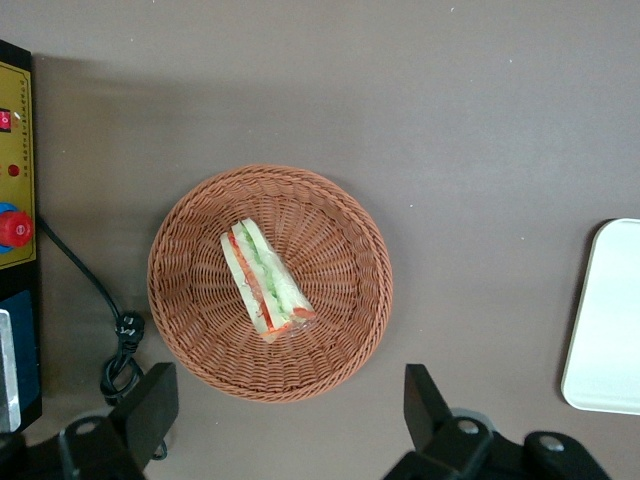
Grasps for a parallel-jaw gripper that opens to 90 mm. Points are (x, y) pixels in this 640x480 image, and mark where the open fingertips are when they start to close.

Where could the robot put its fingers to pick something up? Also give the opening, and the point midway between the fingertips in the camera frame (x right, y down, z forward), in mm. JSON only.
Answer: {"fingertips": [[109, 348], [140, 360]], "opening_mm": 46, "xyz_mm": [-274, 151, 535]}

